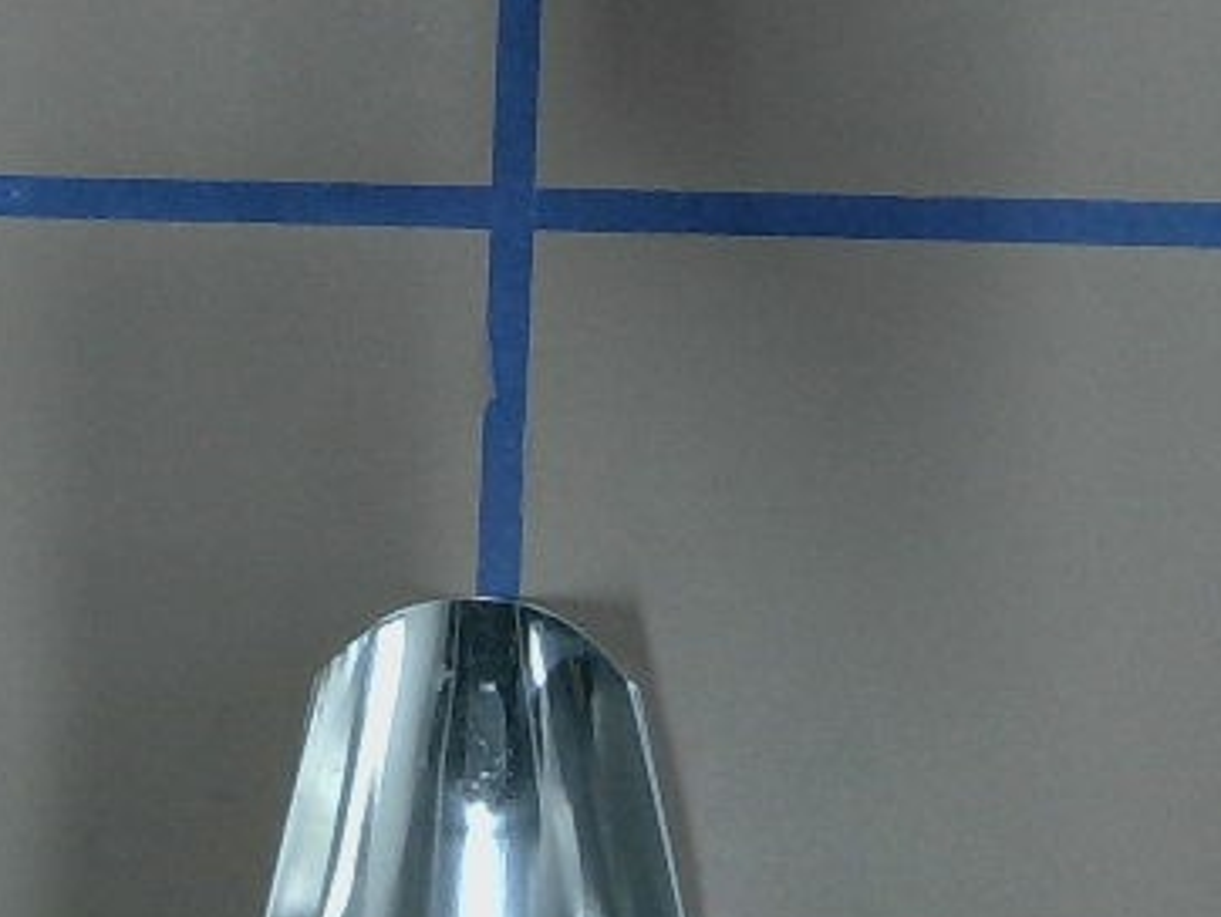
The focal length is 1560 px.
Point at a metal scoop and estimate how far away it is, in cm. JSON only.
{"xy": [473, 901], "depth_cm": 33.3}
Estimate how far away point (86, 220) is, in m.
0.375
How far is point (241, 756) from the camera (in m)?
0.365
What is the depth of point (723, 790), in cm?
35.2
